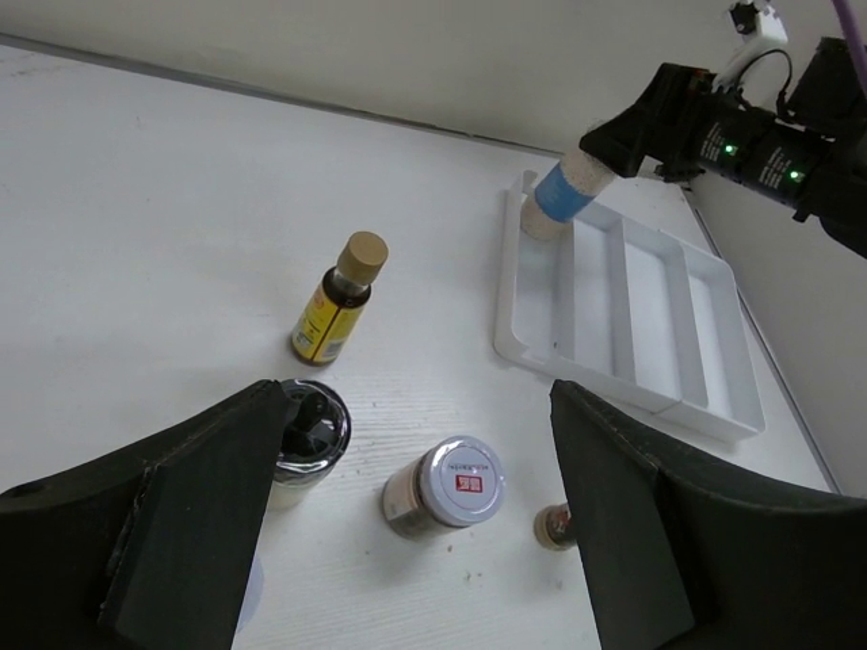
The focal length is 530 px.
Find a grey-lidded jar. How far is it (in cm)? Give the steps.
Location: (450, 490)
Endpoints: (428, 451), (456, 528)
Size in pixels = √((456 − 428)² + (528 − 451)²) = 82 px
Real size ≈ 5.4 cm
Distance = focal length × real size / size in pixels = 530 × 5.4 / 82 = 34.9 cm
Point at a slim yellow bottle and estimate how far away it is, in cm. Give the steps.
Location: (332, 312)
Endpoints: (319, 286), (361, 310)
Size in pixels = √((361 − 319)² + (310 − 286)²) = 48 px
Real size ≈ 3.5 cm
Distance = focal length × real size / size in pixels = 530 × 3.5 / 48 = 38.6 cm
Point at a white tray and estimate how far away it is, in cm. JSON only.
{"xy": [615, 308], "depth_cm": 65.5}
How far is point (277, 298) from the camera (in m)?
0.47
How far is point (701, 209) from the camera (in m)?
0.95
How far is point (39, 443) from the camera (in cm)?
34.7
